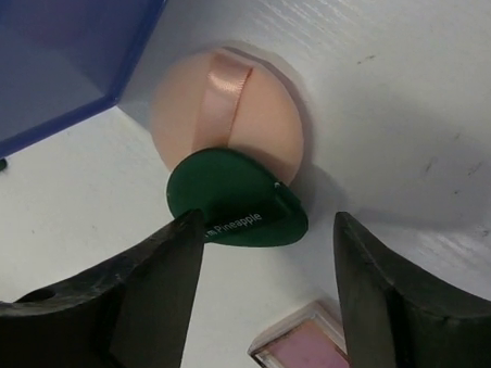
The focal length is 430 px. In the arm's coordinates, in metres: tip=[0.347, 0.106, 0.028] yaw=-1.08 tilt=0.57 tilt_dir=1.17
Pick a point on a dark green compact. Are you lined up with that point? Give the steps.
Dark green compact: pixel (236, 200)
Going straight down, the gripper lands at: (266, 221)
Error right in the image: about -0.007 m
Error up in the image: about 0.010 m
Image right, in the arm's axes = (cos(yaw), sin(yaw)) = (cos(-1.08), sin(-1.08)) = (0.471, -0.882)
Image up, in the arm's axes = (-sin(yaw), cos(yaw)) = (0.882, 0.471)
Move = error right * image right + error up * image up = -0.007 * (0.471, -0.882) + 0.010 * (0.882, 0.471) = (0.006, 0.011) m
Goal = tip + move = (0.347, 0.106) + (0.006, 0.011) = (0.353, 0.117) m
Length of the move = sqrt(0.006^2 + 0.011^2) = 0.013 m
Lined up (within 0.02 m)? 0.013 < 0.02, so yes
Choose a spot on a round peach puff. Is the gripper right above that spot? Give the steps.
Round peach puff: pixel (225, 109)
Going straight down, the gripper lands at: (266, 221)
Error right in the image: about -0.015 m
Error up in the image: about 0.038 m
Image right, in the arm's axes = (cos(yaw), sin(yaw)) = (cos(-1.08), sin(-1.08)) = (0.471, -0.882)
Image up, in the arm's axes = (-sin(yaw), cos(yaw)) = (0.882, 0.471)
Move = error right * image right + error up * image up = -0.015 * (0.471, -0.882) + 0.038 * (0.882, 0.471) = (0.026, 0.031) m
Goal = tip + move = (0.347, 0.106) + (0.026, 0.031) = (0.373, 0.137) m
Length of the move = sqrt(0.026^2 + 0.031^2) = 0.040 m
Lined up (within 0.02 m)? 0.040 >= 0.02, so no
